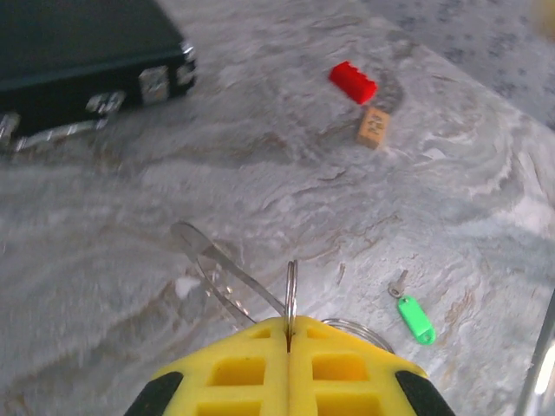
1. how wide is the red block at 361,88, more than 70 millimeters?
no
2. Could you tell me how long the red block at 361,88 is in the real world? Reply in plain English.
From one end to the other, the red block at 361,88 is roughly 68 millimeters.
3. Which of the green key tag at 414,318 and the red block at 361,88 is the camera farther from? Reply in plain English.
Of the green key tag at 414,318 and the red block at 361,88, the one with the larger depth is the red block.
